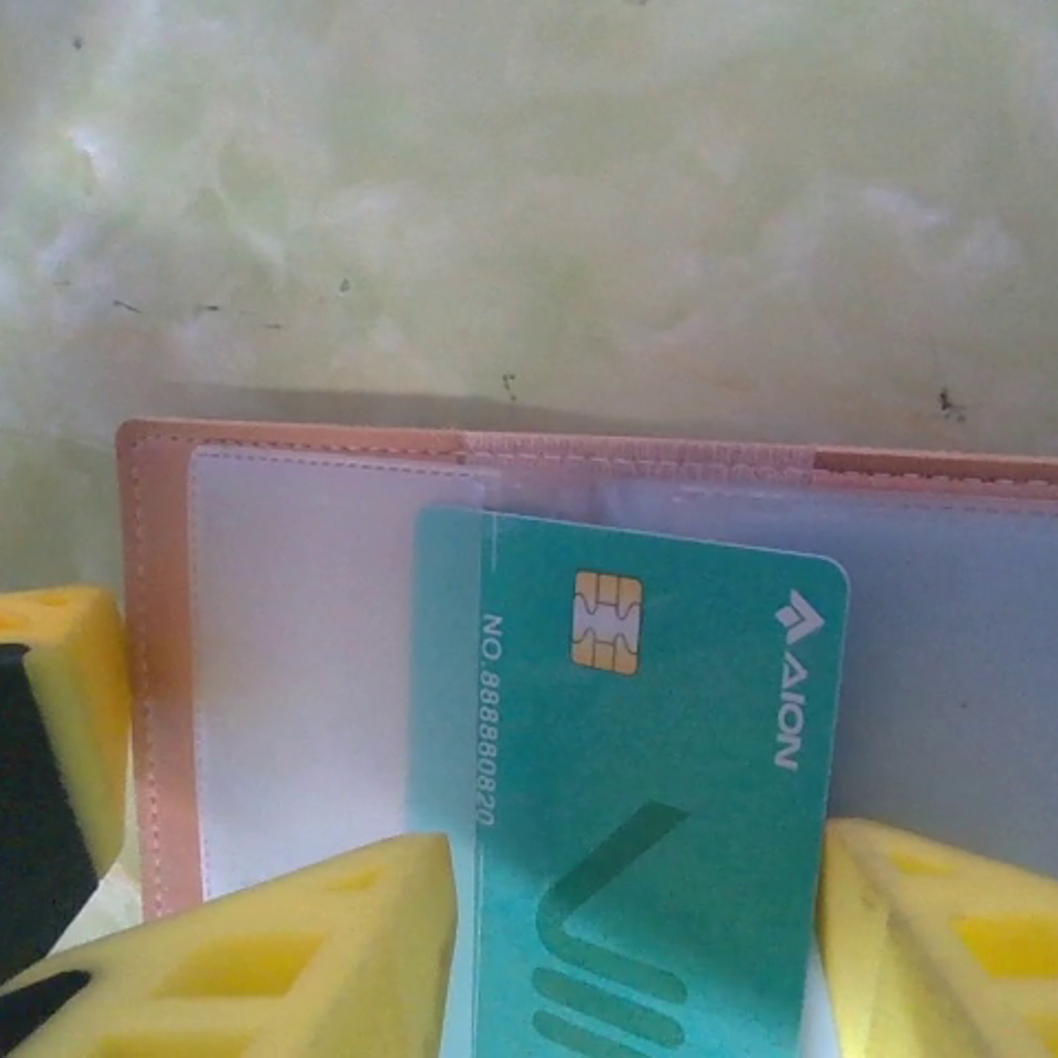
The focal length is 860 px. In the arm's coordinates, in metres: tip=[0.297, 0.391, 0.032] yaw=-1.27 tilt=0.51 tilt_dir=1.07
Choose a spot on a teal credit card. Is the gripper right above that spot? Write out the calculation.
Teal credit card: pixel (644, 730)
Where the gripper would land: (640, 857)
Offset right in the picture ≈ 0.000 m
Offset up in the picture ≈ 0.015 m
Picture right, in the arm's axes = (cos(yaw), sin(yaw)) = (cos(-1.27), sin(-1.27)) = (0.296, -0.955)
Picture up, in the arm's axes = (-sin(yaw), cos(yaw)) = (0.955, 0.296)
Move = offset right × picture right + offset up × picture up = 0.000 × (0.296, -0.955) + 0.015 × (0.955, 0.296) = (0.014, 0.004) m
New position = tip + move = (0.297, 0.391) + (0.014, 0.004) = (0.311, 0.395) m
Length of the move = √(0.014² + 0.004²) = 0.015 m
Lined up (within 0.02 m)? 0.015 < 0.02, so yes
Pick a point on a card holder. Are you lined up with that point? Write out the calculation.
Card holder: pixel (1008, 640)
Where the gripper would land: (640, 857)
Offset right in the picture ≈ 0.037 m
Offset up in the picture ≈ 0.024 m
Picture right, in the arm's axes = (cos(yaw), sin(yaw)) = (cos(-1.27), sin(-1.27)) = (0.296, -0.955)
Picture up, in the arm's axes = (-sin(yaw), cos(yaw)) = (0.955, 0.296)
Move = offset right × picture right + offset up × picture up = 0.037 × (0.296, -0.955) + 0.024 × (0.955, 0.296) = (0.034, -0.028) m
New position = tip + move = (0.297, 0.391) + (0.034, -0.028) = (0.331, 0.363) m
Length of the move = √(0.034² + (-0.028)²) = 0.044 m
Lined up (within 0.02 m)? 0.044 ≥ 0.02, so no
